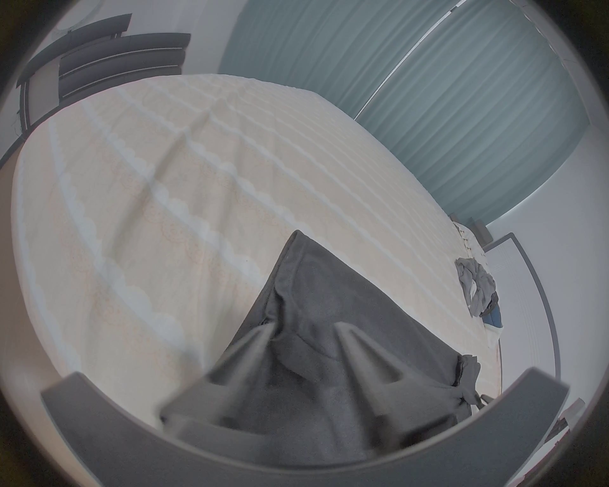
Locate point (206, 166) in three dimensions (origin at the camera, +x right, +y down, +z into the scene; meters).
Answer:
(-0.107, -0.085, 0.156)

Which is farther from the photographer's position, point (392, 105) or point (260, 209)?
point (392, 105)

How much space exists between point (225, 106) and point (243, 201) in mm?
246

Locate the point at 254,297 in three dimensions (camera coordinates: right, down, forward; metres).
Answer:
(-0.038, 0.042, 0.122)

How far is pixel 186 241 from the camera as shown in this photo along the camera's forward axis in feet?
0.372

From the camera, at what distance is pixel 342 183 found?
0.943 ft

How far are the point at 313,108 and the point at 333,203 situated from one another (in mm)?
569

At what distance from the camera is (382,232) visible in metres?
0.276

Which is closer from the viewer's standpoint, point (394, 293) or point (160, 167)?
point (160, 167)

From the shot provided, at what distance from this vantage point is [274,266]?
144 mm

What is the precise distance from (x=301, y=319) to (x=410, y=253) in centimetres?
29.2

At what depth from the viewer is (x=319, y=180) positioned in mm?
252

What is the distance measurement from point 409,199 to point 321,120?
1.365ft

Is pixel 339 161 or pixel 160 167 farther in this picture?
pixel 339 161

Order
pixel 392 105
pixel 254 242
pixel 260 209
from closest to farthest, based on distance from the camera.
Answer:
pixel 254 242 < pixel 260 209 < pixel 392 105

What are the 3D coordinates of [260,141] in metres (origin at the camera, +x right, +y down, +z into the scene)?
(-0.067, -0.159, 0.227)

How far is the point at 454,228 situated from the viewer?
970mm

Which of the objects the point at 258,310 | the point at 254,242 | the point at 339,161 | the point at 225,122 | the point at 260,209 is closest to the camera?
the point at 258,310

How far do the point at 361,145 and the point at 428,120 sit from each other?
105.7 centimetres

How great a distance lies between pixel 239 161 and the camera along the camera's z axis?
0.183 m

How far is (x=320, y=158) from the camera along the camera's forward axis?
0.969 ft

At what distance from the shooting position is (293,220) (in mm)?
182

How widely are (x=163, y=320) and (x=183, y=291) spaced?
0.080 ft
